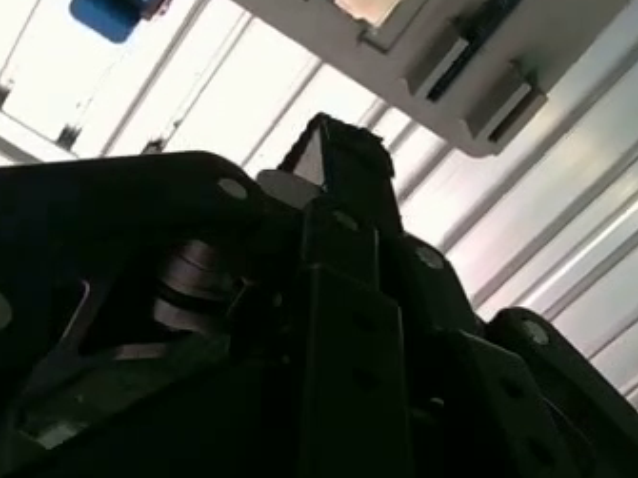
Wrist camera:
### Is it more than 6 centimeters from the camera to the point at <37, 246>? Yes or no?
yes

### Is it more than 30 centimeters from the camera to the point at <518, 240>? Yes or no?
yes

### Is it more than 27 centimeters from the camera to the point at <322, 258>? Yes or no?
no

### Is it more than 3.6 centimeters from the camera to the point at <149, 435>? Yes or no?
yes

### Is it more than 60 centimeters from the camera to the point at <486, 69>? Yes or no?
no

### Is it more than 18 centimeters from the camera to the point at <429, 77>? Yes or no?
yes

